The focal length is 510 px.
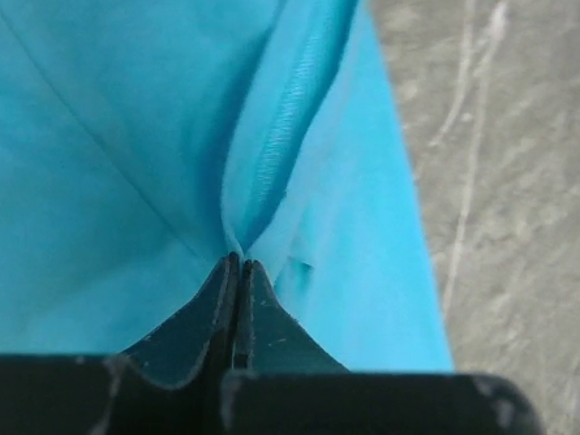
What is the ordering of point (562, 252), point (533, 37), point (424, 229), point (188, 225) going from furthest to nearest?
1. point (562, 252)
2. point (533, 37)
3. point (424, 229)
4. point (188, 225)

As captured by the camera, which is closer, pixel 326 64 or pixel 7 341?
pixel 7 341

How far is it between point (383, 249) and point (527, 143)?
14.2 cm

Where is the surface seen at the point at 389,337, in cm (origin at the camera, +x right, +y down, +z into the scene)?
(5.3, 6.5, 28.0)

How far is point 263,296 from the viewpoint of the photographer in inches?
4.39

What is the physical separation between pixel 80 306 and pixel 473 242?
0.24 meters

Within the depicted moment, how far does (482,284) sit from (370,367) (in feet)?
0.36

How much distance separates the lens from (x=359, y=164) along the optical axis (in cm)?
23.4

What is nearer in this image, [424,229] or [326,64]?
[326,64]

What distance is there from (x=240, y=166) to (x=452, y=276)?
0.602 ft

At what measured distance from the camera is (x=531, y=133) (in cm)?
33.0

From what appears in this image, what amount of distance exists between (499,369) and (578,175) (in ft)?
0.51

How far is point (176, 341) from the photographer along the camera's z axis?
85 mm

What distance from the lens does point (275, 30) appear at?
0.18 m

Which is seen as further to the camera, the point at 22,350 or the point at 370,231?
the point at 370,231

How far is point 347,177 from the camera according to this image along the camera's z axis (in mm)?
230

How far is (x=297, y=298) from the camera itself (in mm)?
224

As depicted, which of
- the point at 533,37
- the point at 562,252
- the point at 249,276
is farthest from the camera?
the point at 562,252

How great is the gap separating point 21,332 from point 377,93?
17.0cm

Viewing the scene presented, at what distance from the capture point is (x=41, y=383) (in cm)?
3.2

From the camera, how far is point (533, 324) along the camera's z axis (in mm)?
400

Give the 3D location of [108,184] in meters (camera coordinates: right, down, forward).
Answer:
(-0.058, -0.011, 0.160)

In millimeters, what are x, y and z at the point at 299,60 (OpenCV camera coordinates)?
(3, -59, 190)
